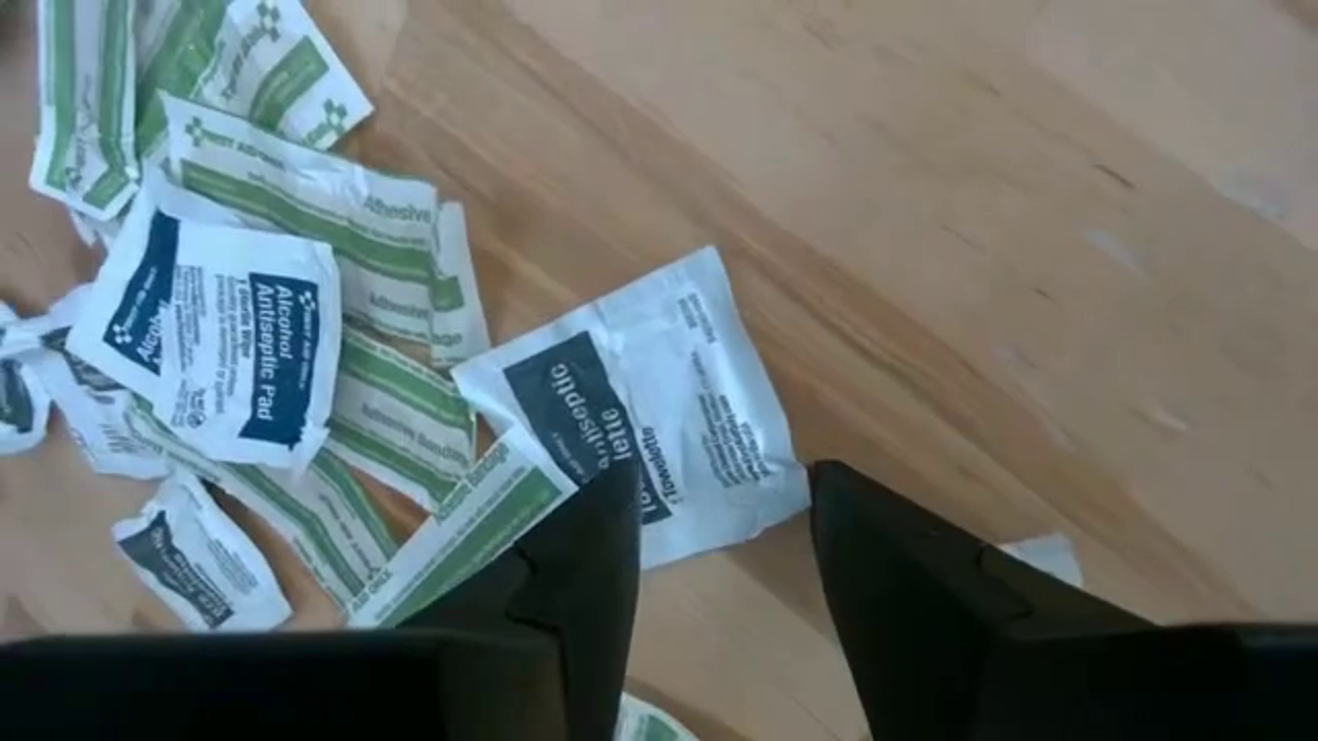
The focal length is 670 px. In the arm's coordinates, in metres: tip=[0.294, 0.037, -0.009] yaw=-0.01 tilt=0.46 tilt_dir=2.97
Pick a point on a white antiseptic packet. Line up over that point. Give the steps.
White antiseptic packet: pixel (641, 420)
Spot straight below the gripper: (746, 472)
Error right in the picture ~ -0.019 m
Error up in the picture ~ 0.007 m
Picture right, in the arm's axes = (cos(yaw), sin(yaw)) = (cos(-0.01), sin(-0.01)) = (1.000, -0.010)
Picture up, in the arm's axes = (-sin(yaw), cos(yaw)) = (0.010, 1.000)
Move = error right * picture right + error up * picture up = -0.019 * (1.000, -0.010) + 0.007 * (0.010, 1.000) = (-0.019, 0.007) m
New position = tip + move = (0.294, 0.037) + (-0.019, 0.007) = (0.275, 0.044) m
Distance to move = sqrt((-0.019)**2 + 0.007**2) = 0.02025 m
Lined up before the move (within 0.02 m)? 0.02025 >= 0.02, so no
